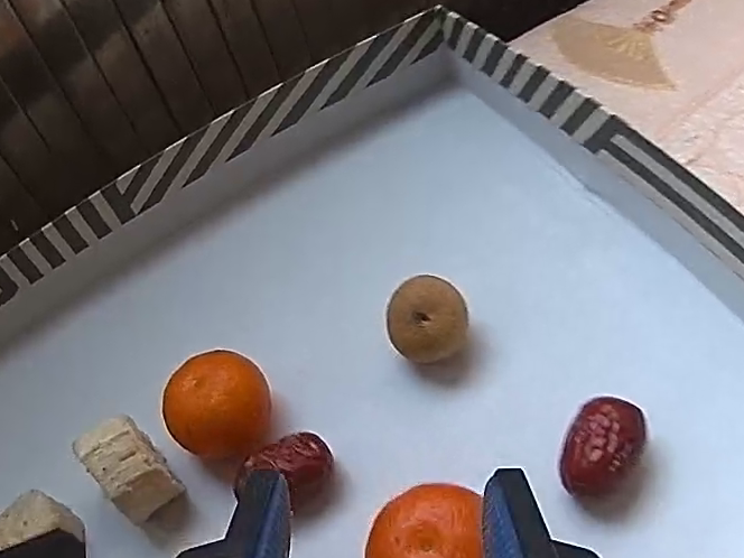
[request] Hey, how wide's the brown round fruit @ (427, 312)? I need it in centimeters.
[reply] 2.3
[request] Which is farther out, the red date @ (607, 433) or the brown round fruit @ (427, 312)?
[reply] brown round fruit
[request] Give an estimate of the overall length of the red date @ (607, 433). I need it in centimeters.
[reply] 2.6
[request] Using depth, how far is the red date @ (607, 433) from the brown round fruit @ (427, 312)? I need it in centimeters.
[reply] 6.0
